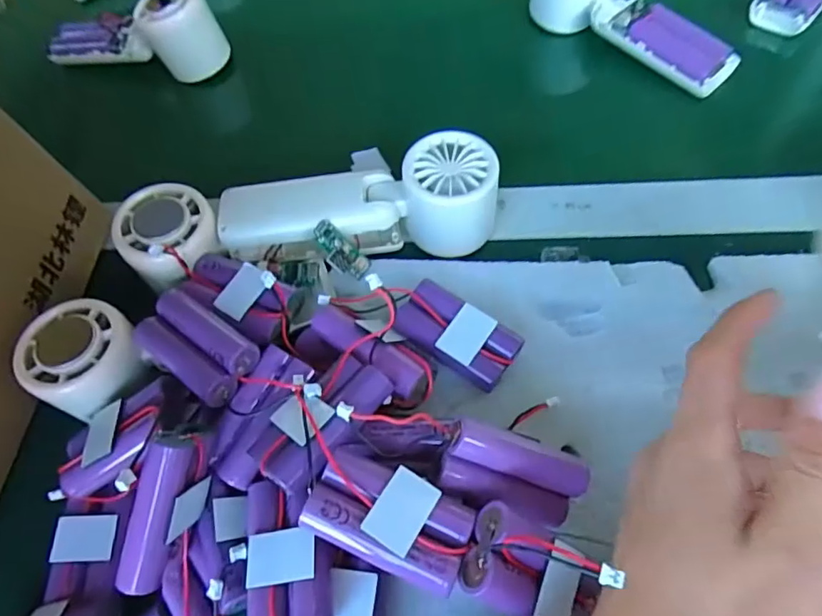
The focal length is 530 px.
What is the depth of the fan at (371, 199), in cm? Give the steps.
Opposite edges: (219, 197), (498, 194)
Real span ≈ 16.9 cm
Span in the image = sqrt((498 - 219)^2 + (197 - 194)^2) = 279 px
Depth = focal length * real span / span in the image = 530 * 16.9 / 279 = 32.1 cm
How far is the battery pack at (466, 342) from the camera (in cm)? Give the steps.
Opposite edges: (401, 302), (504, 371)
Real span ≈ 6.8 cm
Span in the image = sqrt((504 - 401)^2 + (371 - 302)^2) = 124 px
Depth = focal length * real span / span in the image = 530 * 6.8 / 124 = 29.1 cm
